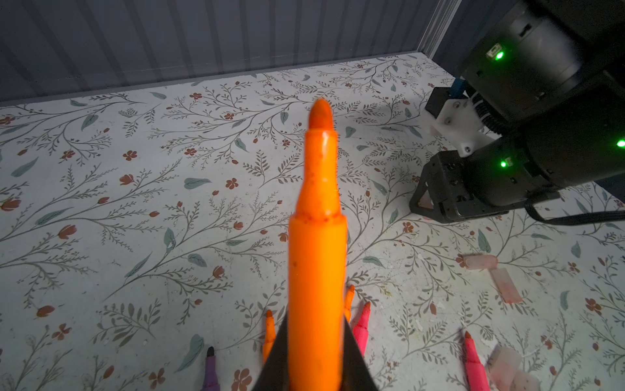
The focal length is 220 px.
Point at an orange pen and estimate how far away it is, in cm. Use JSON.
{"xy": [311, 231], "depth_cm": 5.1}
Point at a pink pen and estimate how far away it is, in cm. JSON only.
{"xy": [361, 331], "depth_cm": 21.0}
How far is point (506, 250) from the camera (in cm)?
29.8
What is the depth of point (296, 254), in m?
0.052
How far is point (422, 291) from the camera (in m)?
0.252
